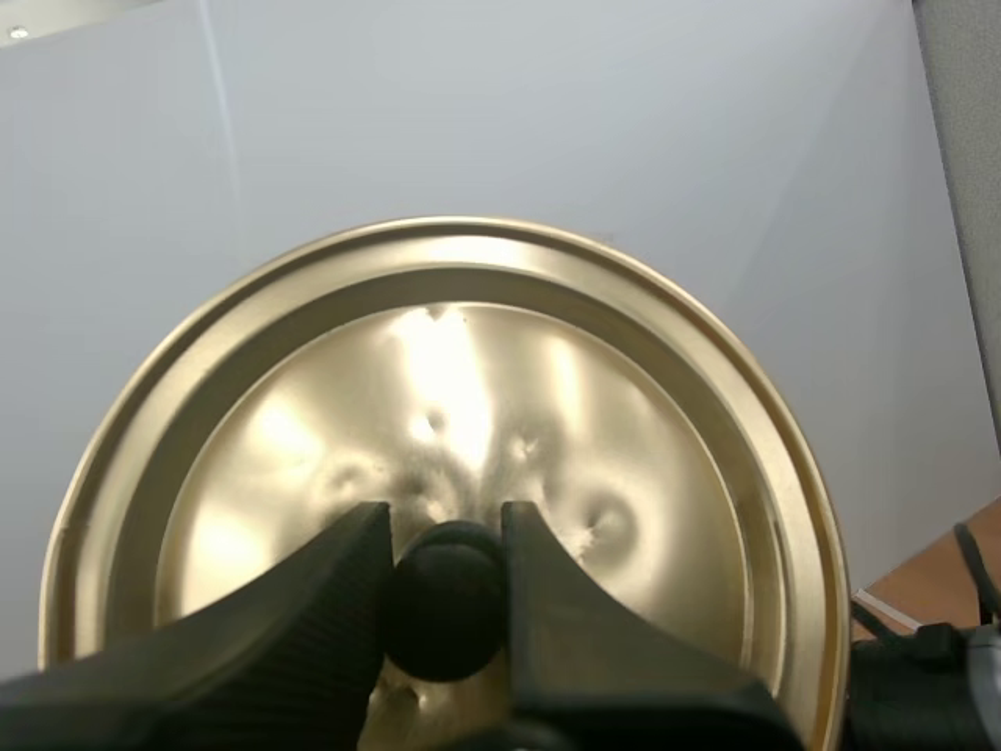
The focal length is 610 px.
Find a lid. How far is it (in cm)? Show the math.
Position in the image: (446, 368)
Opposite edges: (103, 424), (828, 502)
Size in the image = √((828 - 103)² + (502 - 424)²) = 729 px
True size ≈ 16.2 cm
Depth = focal length · true size / size in the image = 610 · 16.2 / 729 = 13.6 cm
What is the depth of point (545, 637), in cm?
6.5
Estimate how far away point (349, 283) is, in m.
0.15
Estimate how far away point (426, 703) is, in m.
0.13
